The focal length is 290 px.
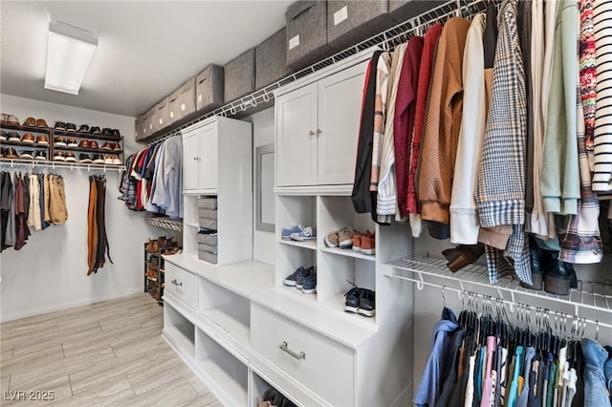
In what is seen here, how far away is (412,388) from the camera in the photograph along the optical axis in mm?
1525

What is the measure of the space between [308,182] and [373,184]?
0.52 m

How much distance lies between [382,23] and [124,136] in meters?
3.86

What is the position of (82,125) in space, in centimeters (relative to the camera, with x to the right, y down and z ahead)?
(-272, -95, 353)

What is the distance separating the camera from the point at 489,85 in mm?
859

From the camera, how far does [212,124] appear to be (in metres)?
2.42

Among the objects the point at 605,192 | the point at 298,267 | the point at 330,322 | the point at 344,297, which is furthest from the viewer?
the point at 298,267

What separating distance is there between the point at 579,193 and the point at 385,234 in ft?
2.31

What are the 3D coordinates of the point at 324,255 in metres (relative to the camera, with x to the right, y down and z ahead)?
(0.10, 0.28, 1.54)

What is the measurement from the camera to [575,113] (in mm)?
689

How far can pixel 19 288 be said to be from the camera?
10.7 feet

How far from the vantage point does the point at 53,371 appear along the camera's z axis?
227 centimetres

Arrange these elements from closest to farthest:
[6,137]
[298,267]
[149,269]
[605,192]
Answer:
1. [605,192]
2. [298,267]
3. [6,137]
4. [149,269]

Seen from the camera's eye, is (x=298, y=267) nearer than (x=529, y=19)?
No

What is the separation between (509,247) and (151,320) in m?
3.43

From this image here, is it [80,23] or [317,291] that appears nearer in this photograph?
[317,291]

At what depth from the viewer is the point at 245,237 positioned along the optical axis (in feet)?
8.48

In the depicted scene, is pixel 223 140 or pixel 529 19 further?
pixel 223 140

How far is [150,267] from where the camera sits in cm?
390

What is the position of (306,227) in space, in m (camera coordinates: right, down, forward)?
(0.00, 0.15, 1.83)

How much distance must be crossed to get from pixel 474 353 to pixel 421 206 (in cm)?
57

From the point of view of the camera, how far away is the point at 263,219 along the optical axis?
2512mm

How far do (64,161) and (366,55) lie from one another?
12.1 ft
